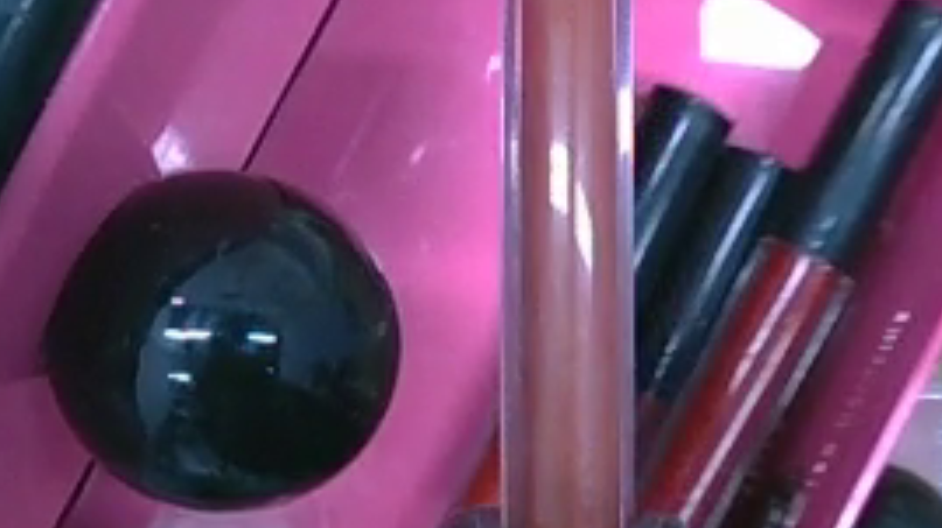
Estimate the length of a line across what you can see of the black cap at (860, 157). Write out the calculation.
Physical size ~ 3.7 cm
Edges: (809, 254), (941, 7)
Size in the image = sqrt((941 - 809)**2 + (254 - 7)**2) = 280 px
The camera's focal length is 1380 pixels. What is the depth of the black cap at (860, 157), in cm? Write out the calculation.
Distance from the camera = focal length * physical size / size in the image = 1380 * 3.7 / 280 = 18.2 cm
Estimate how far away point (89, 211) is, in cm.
11.1
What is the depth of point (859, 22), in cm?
19.5
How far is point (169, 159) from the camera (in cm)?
12.3
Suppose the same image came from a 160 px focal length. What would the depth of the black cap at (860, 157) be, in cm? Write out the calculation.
Distance from the camera = focal length * physical size / size in the image = 160 * 3.7 / 280 = 2.1 cm
